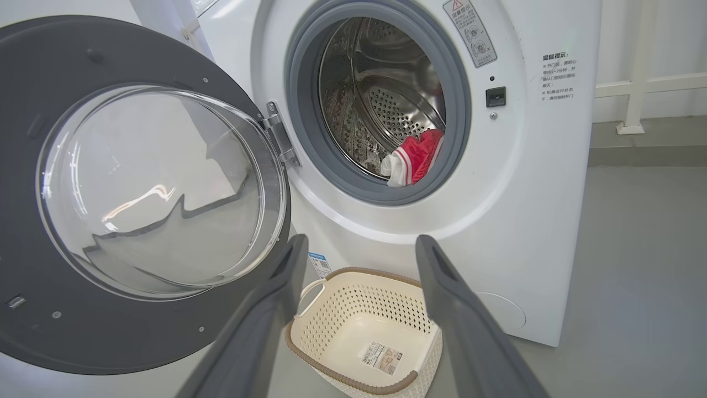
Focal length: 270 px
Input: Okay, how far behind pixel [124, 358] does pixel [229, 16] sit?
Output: 14.5 centimeters
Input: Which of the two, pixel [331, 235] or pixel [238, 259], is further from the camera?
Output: pixel [331, 235]
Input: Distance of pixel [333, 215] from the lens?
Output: 56.9 centimeters
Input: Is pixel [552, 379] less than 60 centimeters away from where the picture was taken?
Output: yes
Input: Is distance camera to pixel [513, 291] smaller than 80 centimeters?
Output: yes
